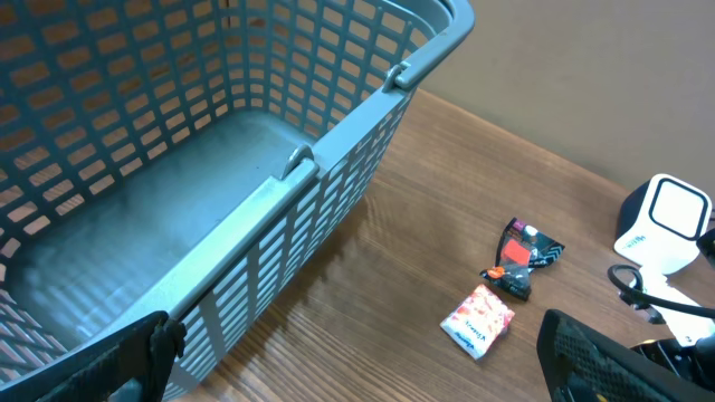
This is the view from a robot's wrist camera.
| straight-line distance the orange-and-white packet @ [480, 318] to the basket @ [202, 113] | 43.4 centimetres. |
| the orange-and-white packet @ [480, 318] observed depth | 40.9 centimetres. |
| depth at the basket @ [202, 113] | 48.1 centimetres. |
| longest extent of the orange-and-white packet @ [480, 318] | 7.2 centimetres. |
